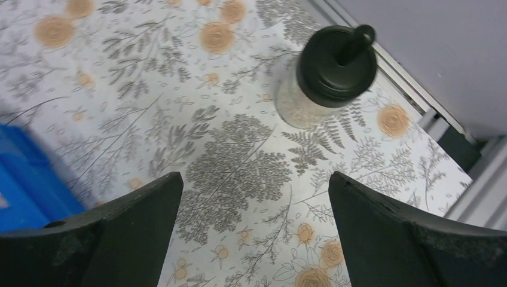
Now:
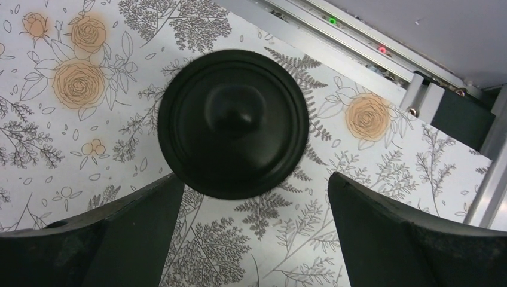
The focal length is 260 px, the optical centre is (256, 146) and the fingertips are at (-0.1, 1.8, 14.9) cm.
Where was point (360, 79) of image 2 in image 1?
[393, 96]
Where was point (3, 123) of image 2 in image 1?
[162, 45]
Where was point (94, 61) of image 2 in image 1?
[230, 28]
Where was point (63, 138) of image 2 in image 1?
[194, 66]
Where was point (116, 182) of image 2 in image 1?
[217, 104]
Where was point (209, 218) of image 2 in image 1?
[270, 149]
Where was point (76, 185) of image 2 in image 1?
[192, 98]
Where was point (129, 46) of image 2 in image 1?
[254, 26]
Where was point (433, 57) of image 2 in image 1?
[446, 105]
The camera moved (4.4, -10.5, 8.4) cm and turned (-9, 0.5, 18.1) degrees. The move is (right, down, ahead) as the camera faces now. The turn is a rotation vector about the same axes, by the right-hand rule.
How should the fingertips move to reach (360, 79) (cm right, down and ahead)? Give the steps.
Match in image 1: (393, 96)
Lens distortion: small
Without the rotation = (393, 96) rotated by (9, -0.5, -18.1) degrees = (368, 10)
Parallax in y = 10 - 79 = -69 px
Pixels from centre = 10 - 146 = -136 px
Depth = (focal length × move down - pixels from centre × move ahead) / parallax = (260 × (-10.5) - (-136) × 8.4) / (-69) = (-2730 - (-1142.4)) / (-69) = -1587.6 / (-69) = 23.0 cm
Right of the camera = (x - centre x) × depth / focal length = (360 - 256) × 23.0 / 260 = 9.2 cm
Down from the camera = (y - centre y) × depth / focal length = (79 - 146) × 23.0 / 260 = -5.9 cm
From the fingertips = (right, down, depth) - fingertips = (9.2, -5.9, 23.0) - (-0.1, 1.8, 14.9) = (9.3, -7.7, 8.1) cm
If I closed now, would that point be between the fingertips? no
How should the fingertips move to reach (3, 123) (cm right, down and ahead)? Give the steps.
Match in image 1: (162, 45)
Lens distortion: small
Without the rotation = (162, 45) rotated by (9, -0.5, -18.1) degrees = (118, 33)
Parallax in x = 118 - 3 = 115 px
Pixels from centre = 118 - 256 = -138 px
Depth = (focal length × move right - pixels from centre × move ahead) / parallax = (260 × 4.4 - (-138) × 8.4) / 115 = (1144 - (-1159.2)) / 115 = 2303.2 / 115 = 20.0 cm
Right of the camera ≈ -19.7 cm
Down from the camera ≈ -1.8 cm
From the fingertips = (right, down, depth) - fingertips = (-19.7, -1.8, 20.0) - (-0.1, 1.8, 14.9) = (-19.6, -3.6, 5.1) cm
If I closed now, would that point be between the fingertips? no
